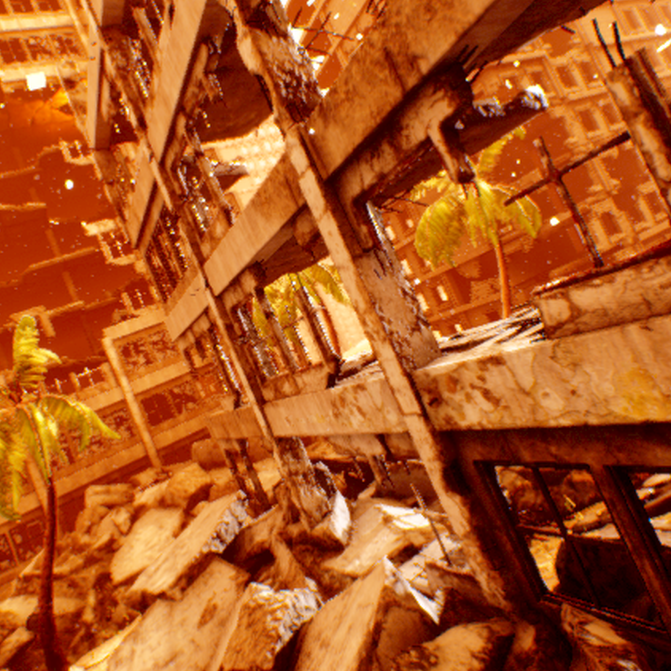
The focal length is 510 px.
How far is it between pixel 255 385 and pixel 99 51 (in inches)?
324

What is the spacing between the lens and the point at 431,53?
390cm

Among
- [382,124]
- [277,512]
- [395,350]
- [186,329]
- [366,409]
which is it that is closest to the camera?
[382,124]

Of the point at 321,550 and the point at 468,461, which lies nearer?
the point at 468,461

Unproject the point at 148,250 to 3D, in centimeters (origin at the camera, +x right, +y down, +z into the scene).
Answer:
(-531, -243, 1383)

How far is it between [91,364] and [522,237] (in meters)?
26.3

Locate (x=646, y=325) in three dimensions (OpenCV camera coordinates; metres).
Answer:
(1.97, -0.08, 3.45)

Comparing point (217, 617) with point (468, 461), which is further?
point (217, 617)

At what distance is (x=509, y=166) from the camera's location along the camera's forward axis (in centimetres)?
3545

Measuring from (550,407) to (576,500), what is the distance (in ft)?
19.3

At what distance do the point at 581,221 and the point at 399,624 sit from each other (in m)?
4.54

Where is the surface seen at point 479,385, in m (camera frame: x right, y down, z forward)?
(1.31, 0.45, 4.89)

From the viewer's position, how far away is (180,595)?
10513 millimetres

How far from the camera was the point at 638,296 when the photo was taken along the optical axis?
351 centimetres

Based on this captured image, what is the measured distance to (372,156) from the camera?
504cm

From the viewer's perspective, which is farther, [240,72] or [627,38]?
[627,38]

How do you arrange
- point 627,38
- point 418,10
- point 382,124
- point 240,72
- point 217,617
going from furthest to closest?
point 627,38
point 217,617
point 240,72
point 382,124
point 418,10

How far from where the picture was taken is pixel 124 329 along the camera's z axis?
25507 millimetres

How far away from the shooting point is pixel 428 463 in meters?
5.92

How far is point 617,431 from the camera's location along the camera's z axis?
407 cm

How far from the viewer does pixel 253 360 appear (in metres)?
9.93

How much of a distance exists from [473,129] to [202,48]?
407cm

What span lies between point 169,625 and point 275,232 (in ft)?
26.4
